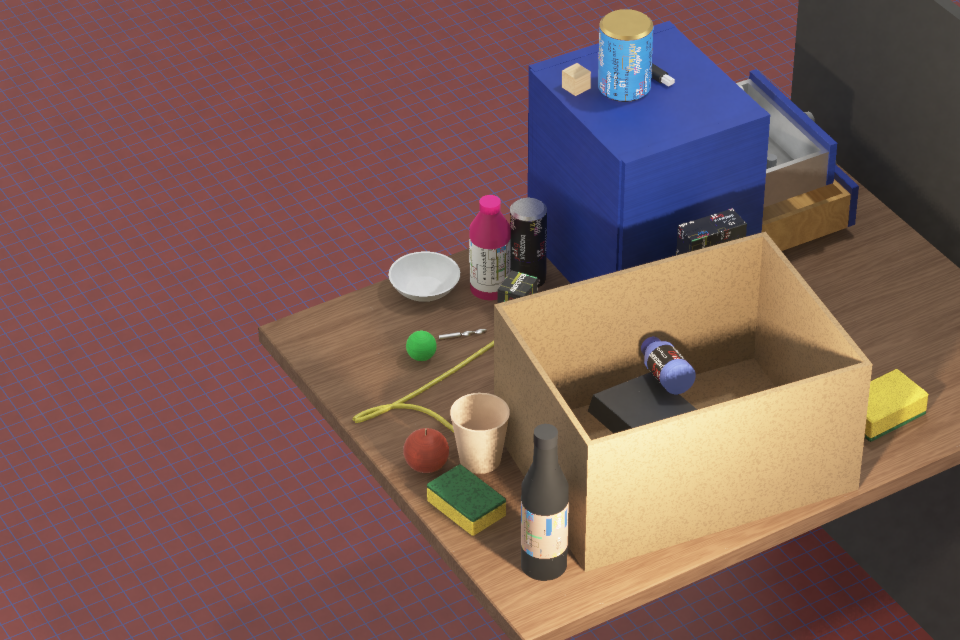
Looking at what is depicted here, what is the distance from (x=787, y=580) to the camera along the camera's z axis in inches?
184.97

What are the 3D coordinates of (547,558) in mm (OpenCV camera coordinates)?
(86, 305, 3647)

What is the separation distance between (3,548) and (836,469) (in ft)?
5.331

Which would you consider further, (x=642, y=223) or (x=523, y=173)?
(x=523, y=173)

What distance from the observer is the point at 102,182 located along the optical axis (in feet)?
18.185

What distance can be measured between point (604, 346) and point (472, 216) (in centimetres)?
160.8

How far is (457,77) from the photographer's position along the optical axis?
581.1 centimetres

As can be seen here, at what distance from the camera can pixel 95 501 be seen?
4850 mm

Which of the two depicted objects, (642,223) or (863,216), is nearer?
(642,223)

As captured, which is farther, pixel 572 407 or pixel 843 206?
pixel 843 206

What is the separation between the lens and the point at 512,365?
374.9 centimetres

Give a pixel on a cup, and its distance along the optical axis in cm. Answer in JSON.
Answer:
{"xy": [480, 430], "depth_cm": 385.4}

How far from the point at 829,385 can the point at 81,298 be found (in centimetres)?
200.6

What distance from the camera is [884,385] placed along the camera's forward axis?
3908 millimetres

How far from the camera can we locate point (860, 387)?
12.074ft

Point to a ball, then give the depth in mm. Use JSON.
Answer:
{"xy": [421, 345], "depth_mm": 3979}

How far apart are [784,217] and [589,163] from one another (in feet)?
1.132

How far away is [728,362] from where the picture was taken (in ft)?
13.093

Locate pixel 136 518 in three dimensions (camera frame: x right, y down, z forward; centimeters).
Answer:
(-58.0, 33.5, 481.8)
